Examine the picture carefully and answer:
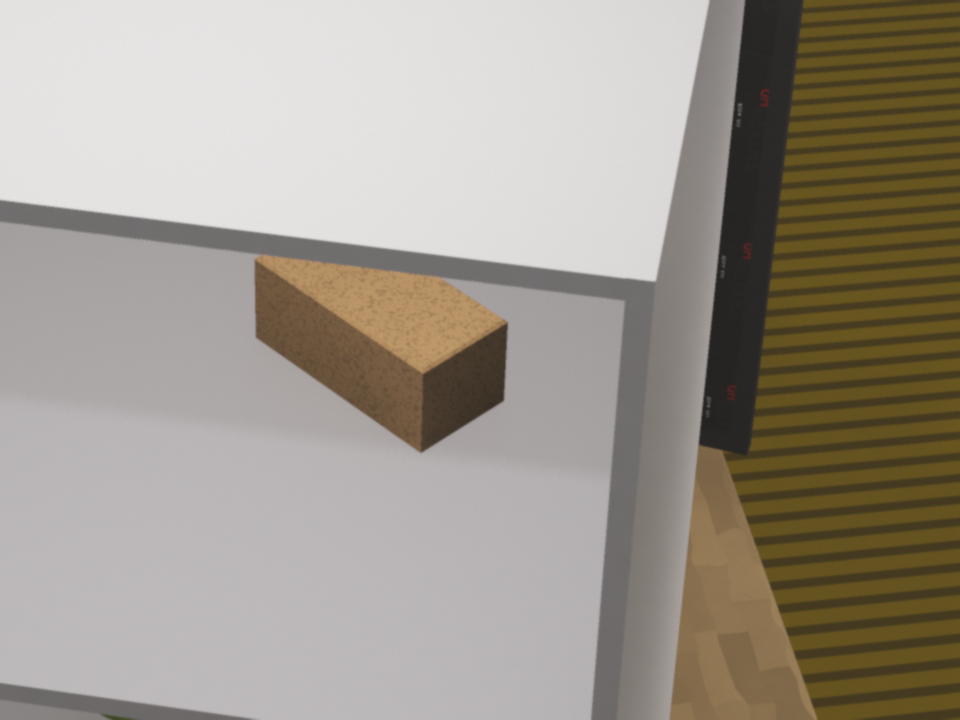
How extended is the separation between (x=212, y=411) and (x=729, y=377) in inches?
26.56

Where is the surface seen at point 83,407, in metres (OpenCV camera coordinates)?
(-0.098, 0.012, 0.764)

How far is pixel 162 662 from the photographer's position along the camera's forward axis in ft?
2.287

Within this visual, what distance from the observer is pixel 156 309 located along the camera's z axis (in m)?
0.794

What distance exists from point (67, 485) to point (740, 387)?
0.710 meters

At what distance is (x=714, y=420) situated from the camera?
4.700 ft

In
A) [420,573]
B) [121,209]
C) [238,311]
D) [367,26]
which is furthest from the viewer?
[238,311]

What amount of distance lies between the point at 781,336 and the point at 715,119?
2295 mm

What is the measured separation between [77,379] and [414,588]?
0.368 ft

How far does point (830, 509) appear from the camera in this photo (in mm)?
2880

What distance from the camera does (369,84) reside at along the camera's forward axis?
0.636 m

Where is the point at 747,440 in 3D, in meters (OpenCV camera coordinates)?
(0.125, 0.038, 1.435)

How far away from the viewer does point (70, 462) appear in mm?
748

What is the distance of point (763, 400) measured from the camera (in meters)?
2.998

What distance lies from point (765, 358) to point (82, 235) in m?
2.264

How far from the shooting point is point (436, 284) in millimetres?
762

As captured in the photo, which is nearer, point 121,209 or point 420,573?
point 121,209

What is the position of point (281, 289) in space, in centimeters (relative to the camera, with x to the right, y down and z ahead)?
(-4.9, -1.8, 76.6)

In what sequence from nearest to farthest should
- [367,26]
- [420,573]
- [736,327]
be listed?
[367,26]
[420,573]
[736,327]

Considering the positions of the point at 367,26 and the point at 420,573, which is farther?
the point at 420,573

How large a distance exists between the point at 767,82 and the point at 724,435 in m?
0.200

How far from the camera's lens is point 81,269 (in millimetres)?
806

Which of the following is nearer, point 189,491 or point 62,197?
point 62,197
